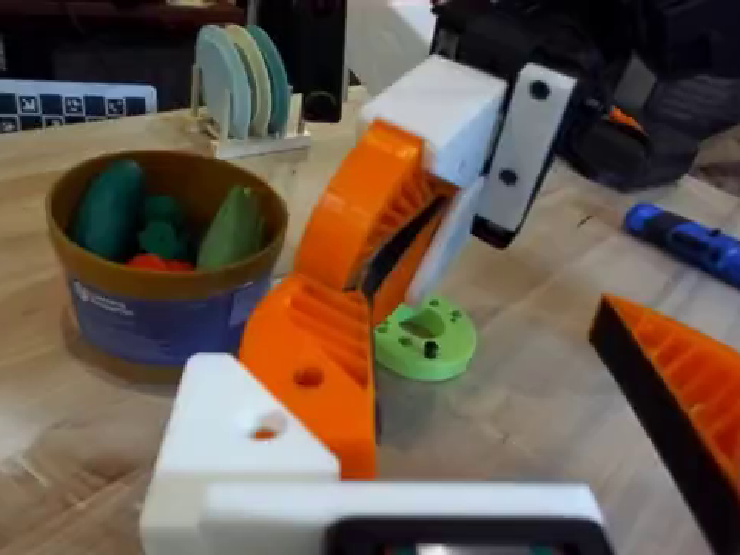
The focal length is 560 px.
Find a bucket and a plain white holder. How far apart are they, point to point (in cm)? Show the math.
Bucket: pixel (154, 316), depth ≈ 29.5 cm
Plain white holder: pixel (230, 147), depth ≈ 60.3 cm
Gap in the image plane ≈ 16.5 cm
Depth gap = 60.3 − 29.5 = 30.8 cm
Total distance = √(gap in the image plane² + depth gap²) = √(16.5² + 30.8²) = 34.9 cm
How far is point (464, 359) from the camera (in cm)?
39.8
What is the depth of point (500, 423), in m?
0.38
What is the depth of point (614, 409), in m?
0.42
